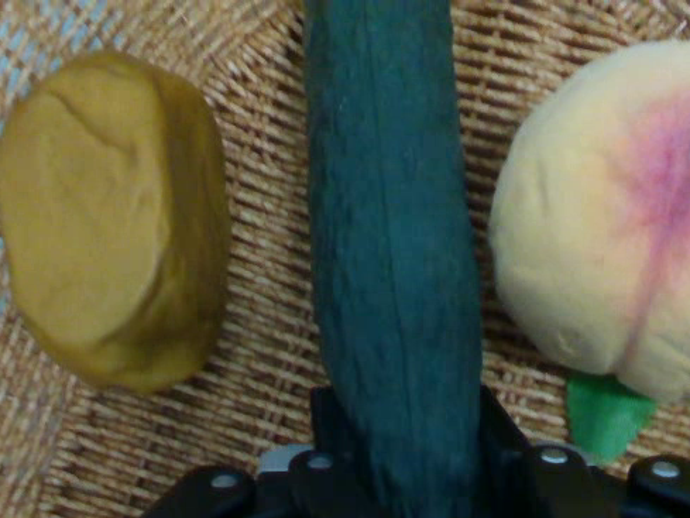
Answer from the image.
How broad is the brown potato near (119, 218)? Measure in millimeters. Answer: around 60 millimeters
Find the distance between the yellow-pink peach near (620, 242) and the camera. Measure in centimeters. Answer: around 16 centimeters
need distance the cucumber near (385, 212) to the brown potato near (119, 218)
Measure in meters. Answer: around 0.07 meters
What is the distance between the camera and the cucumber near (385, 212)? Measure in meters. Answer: around 0.17 meters
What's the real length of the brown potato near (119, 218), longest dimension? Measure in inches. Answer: around 3 inches
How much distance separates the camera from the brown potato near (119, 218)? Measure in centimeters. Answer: around 20 centimeters
